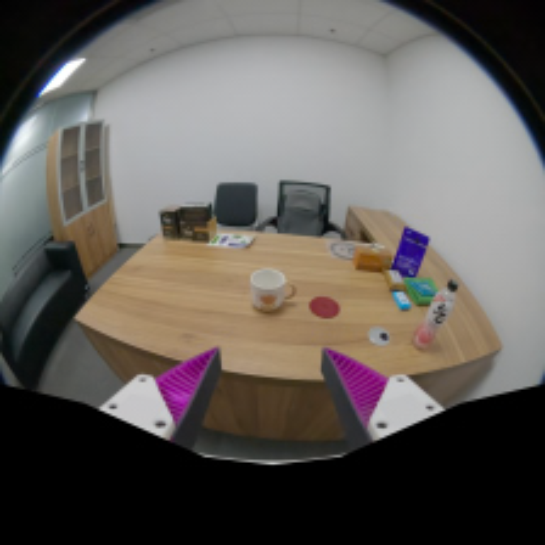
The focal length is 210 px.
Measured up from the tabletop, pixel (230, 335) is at 0.000 metres.
